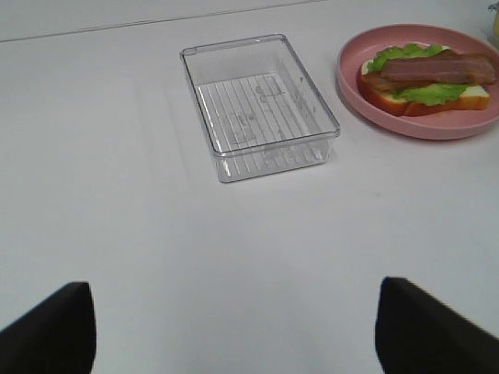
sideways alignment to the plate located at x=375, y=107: 165 millimeters to the right
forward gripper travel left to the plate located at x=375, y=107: 410 millimeters
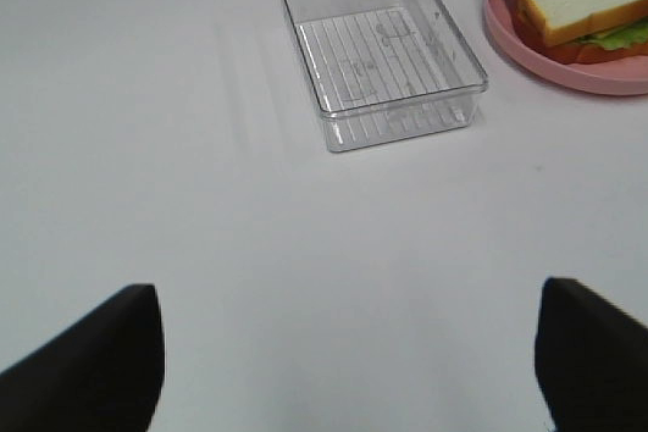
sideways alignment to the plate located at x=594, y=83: 208 millimeters to the right
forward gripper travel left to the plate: 385 millimeters
